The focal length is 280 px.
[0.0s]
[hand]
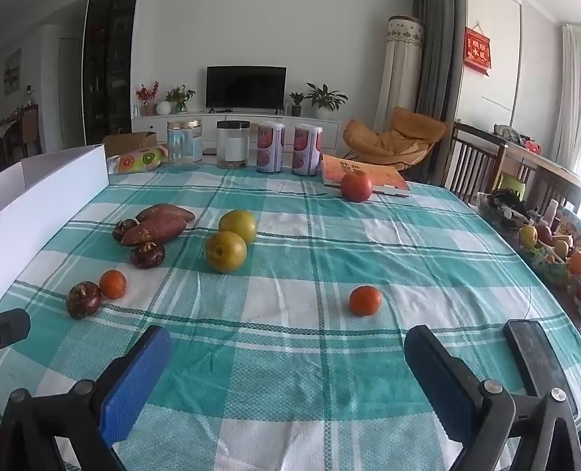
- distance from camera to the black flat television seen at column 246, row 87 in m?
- About 2.66 meters.
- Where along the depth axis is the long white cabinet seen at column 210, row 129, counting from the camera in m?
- About 2.76 meters.
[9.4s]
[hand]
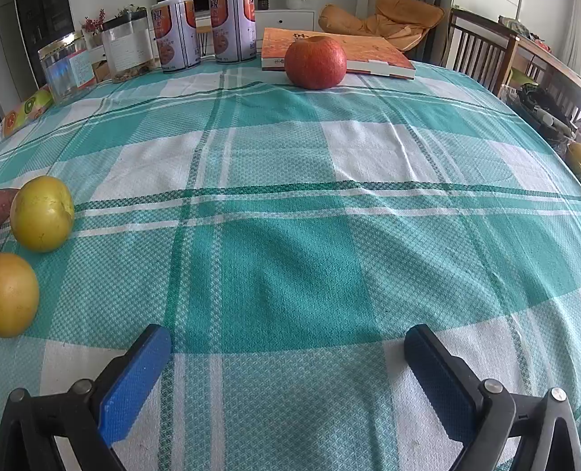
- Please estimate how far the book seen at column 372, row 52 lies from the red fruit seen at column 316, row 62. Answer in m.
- About 0.15 meters.
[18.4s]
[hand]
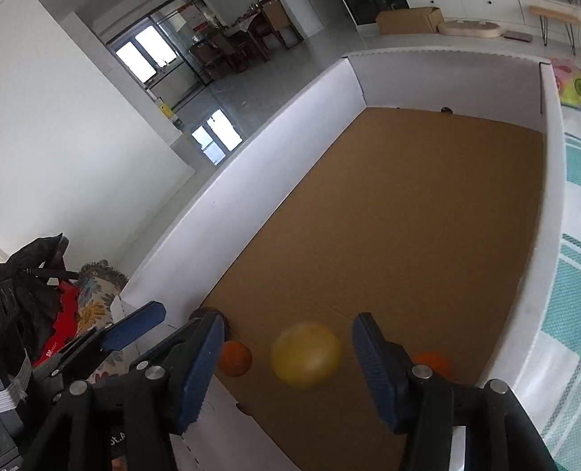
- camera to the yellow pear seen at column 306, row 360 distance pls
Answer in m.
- About 0.18 meters.
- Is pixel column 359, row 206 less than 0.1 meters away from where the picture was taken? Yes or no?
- No.
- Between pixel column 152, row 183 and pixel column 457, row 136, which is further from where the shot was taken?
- Pixel column 152, row 183.
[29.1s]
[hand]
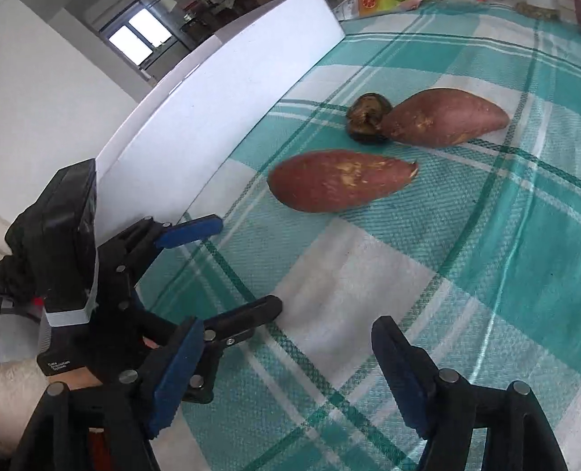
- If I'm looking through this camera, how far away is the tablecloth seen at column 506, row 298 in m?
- About 0.10 meters.
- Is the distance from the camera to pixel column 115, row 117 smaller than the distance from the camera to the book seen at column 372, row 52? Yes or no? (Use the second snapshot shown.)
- Yes.
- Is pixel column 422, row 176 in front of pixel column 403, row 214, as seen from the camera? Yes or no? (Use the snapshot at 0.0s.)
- No.
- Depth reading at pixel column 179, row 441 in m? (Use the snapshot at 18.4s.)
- About 0.12 meters.
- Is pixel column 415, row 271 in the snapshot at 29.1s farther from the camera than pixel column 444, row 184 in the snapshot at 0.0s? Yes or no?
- No.
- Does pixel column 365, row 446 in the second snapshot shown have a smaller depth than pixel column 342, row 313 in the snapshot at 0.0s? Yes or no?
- Yes.
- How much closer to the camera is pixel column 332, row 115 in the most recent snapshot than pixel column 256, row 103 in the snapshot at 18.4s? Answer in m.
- 2.11 meters.
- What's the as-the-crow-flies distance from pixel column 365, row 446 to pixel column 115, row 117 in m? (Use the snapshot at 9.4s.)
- About 0.35 meters.
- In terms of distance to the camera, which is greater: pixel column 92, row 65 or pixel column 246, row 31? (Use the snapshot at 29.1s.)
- Pixel column 92, row 65.
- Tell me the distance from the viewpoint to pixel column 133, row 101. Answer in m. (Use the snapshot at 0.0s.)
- About 2.58 meters.
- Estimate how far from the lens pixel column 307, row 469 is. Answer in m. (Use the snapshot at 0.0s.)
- About 0.14 meters.
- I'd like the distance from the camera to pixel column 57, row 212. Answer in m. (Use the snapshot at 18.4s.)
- About 1.41 meters.
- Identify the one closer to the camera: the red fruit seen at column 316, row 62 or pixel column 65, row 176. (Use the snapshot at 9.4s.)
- Pixel column 65, row 176.
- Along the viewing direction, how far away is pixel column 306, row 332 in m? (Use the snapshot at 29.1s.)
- About 0.14 meters.
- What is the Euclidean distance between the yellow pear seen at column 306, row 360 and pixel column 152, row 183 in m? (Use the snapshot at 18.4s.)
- About 1.94 meters.
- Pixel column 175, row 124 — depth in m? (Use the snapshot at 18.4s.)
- About 3.30 meters.
